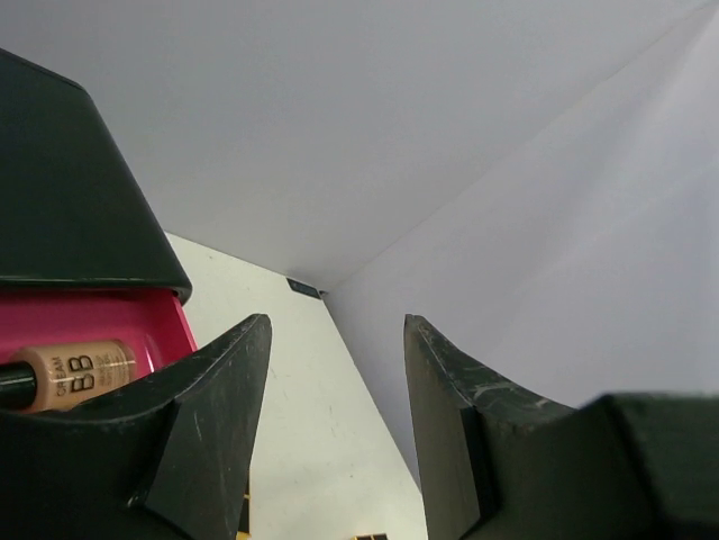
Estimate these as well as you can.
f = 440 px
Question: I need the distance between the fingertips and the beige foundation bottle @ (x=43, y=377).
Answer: 6.2 in.

